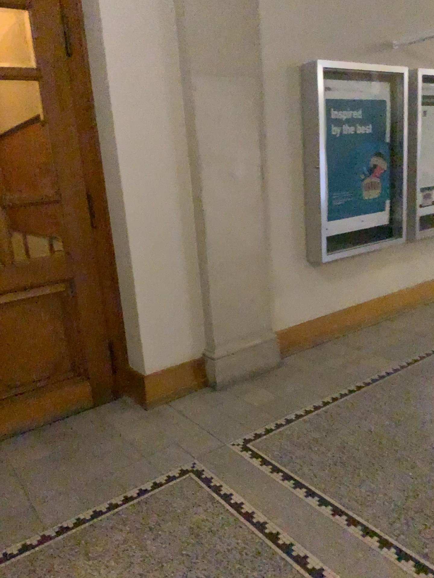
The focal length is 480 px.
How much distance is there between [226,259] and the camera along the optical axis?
3.28m

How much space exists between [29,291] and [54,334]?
321mm

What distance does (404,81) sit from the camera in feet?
13.6

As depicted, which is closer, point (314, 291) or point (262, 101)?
point (262, 101)

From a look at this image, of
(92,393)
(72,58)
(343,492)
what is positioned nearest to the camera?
(343,492)

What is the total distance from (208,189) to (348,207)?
1452 mm

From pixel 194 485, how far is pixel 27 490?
85 cm

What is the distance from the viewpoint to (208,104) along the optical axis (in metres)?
3.02

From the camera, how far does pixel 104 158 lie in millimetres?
2988

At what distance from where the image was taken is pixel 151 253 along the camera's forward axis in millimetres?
3068

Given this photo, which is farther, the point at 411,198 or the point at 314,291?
the point at 411,198

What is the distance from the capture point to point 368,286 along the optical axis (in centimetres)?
440

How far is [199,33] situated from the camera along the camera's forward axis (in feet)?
9.56

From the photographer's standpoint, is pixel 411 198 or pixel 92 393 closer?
pixel 92 393

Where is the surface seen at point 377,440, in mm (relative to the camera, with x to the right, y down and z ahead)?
(877, 858, 2602)

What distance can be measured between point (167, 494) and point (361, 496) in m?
0.91

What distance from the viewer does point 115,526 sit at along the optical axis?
6.94 feet

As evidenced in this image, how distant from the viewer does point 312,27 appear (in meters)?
3.58

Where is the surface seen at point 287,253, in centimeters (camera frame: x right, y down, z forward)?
(55, -23, 374)

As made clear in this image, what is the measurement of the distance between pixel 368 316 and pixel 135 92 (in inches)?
112

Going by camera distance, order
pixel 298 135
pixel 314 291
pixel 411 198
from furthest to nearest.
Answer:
pixel 411 198
pixel 314 291
pixel 298 135

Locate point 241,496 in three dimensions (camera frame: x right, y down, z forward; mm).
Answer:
(121, 1004, 2244)

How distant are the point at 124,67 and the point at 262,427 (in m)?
2.25
